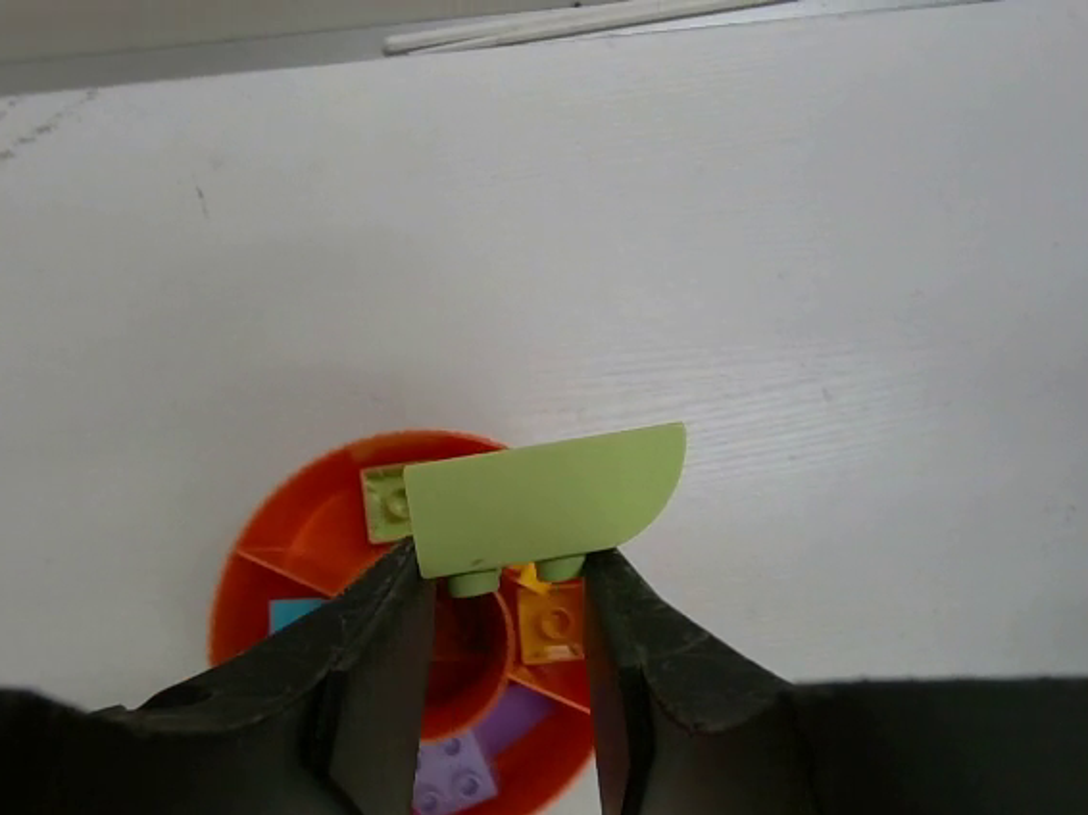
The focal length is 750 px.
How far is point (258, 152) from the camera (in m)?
0.381
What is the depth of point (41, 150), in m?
0.373
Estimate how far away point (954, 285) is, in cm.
40.2
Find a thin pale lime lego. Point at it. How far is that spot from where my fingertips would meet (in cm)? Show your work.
Where the fingertips would meet: at (504, 554), depth ~ 14.9 cm
Thin pale lime lego: at (556, 500), depth ~ 12.3 cm
Forward = object depth - fingertip depth = 12.3 - 14.9 = -2.6 cm
Right of the fingertips ~ 0.9 cm
Down from the fingertips ~ -1.2 cm
Distance = sqrt(forward**2 + right**2 + down**2) = sqrt((-2.6)**2 + 0.9**2 + (-1.2)**2) = 3.0 cm
